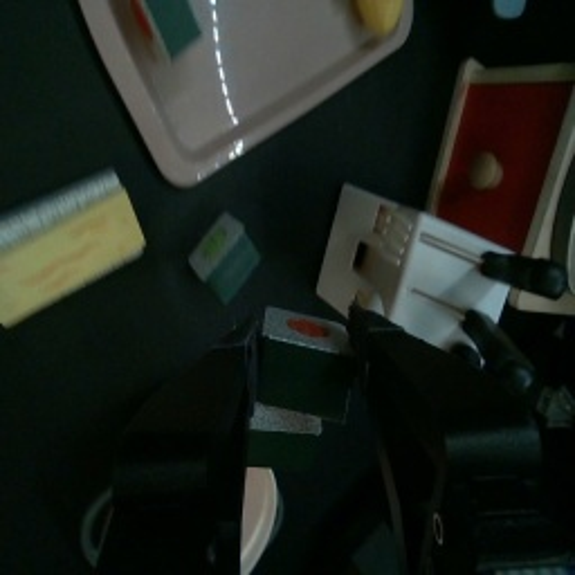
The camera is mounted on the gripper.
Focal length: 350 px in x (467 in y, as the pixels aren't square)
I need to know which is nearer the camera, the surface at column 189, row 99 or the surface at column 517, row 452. The surface at column 517, row 452 is nearer.
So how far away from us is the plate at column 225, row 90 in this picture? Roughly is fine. The camera is 228 millimeters from the plate at column 225, row 90.
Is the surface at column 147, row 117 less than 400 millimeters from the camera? Yep
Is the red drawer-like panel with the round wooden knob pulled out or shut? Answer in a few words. It looks shut
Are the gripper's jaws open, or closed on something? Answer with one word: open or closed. Closed
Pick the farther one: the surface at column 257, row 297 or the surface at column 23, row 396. The surface at column 257, row 297, I'd say.
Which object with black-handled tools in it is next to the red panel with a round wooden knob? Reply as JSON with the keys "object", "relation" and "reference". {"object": "white holder", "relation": "next to", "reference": "red panel with a round wooden knob"}
